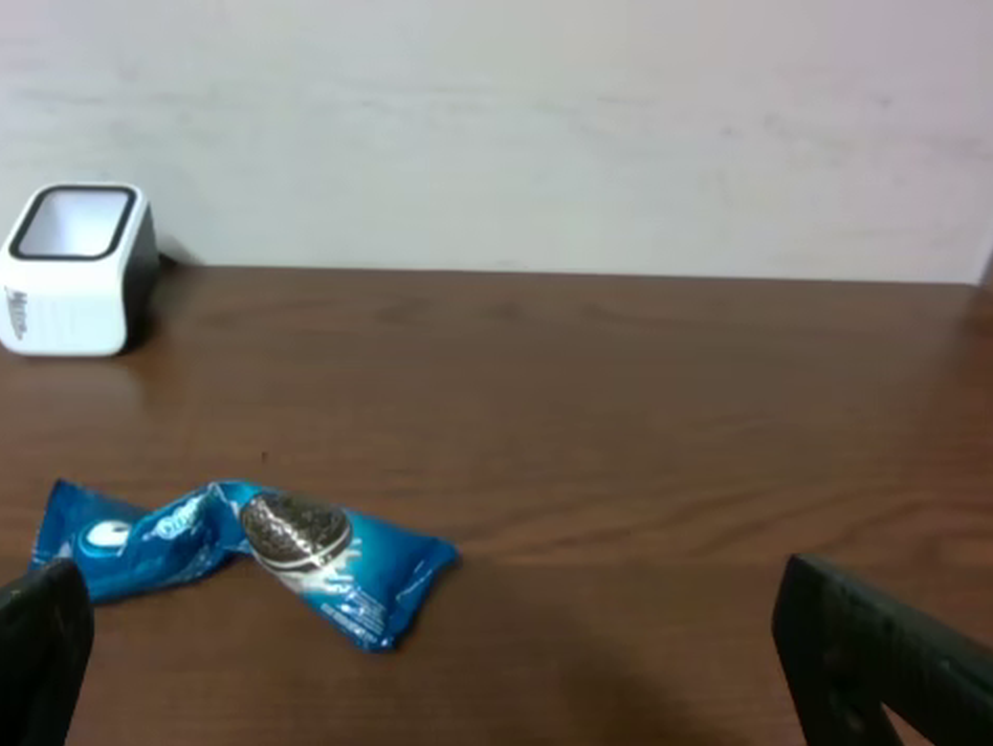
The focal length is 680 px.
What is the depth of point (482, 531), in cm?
32.9
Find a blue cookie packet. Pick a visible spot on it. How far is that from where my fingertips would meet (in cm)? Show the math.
Where the fingertips would meet: pixel (422, 624), depth ≈ 9.5 cm
Blue cookie packet: pixel (139, 547), depth ≈ 27.4 cm
Ahead = object depth - fingertip depth = 27.4 - 9.5 = 17.9 cm
Right of the fingertips ≈ -11.5 cm
Down from the fingertips ≈ 3.5 cm
Total distance = √(ahead² + right² + down²) = √(17.9² + (-11.5)² + 3.5²) = 21.6 cm
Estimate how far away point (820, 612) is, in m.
0.086
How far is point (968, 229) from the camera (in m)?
0.582
